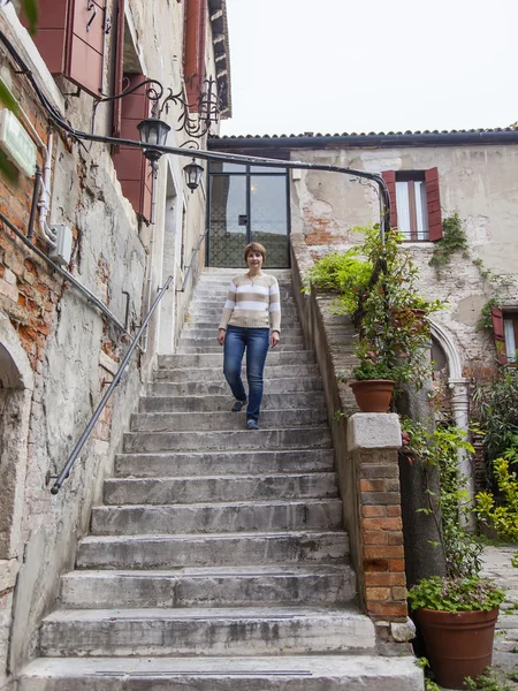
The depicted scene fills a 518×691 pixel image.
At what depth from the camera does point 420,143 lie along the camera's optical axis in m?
12.5

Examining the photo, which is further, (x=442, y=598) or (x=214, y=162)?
(x=214, y=162)

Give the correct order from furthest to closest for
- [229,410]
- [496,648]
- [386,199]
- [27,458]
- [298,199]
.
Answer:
[298,199]
[229,410]
[386,199]
[496,648]
[27,458]

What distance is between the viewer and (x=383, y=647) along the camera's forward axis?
10.1 ft

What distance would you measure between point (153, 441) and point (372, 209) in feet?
29.9

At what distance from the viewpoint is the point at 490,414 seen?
10086 millimetres

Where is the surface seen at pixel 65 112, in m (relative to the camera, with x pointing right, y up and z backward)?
(-1.15, 1.38, -3.51)

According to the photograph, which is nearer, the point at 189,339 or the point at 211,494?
the point at 211,494

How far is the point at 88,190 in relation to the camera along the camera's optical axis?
3887mm

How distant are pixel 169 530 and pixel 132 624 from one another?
2.78ft

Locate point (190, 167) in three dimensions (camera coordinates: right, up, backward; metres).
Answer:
(-0.86, 2.23, -7.46)

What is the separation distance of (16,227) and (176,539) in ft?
6.95

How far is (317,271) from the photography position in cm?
592

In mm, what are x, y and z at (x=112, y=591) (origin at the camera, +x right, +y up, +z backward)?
(-859, -1438, -3479)

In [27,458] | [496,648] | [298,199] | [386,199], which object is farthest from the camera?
[298,199]

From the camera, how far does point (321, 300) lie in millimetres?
5551

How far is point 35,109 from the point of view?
10.1 ft

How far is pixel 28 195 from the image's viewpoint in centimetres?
299

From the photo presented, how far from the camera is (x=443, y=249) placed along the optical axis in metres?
11.9

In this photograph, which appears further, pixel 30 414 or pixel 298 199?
pixel 298 199

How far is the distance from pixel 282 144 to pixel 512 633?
10.8m

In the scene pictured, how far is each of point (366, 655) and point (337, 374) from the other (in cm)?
173

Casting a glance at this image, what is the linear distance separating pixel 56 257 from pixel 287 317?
4.99m
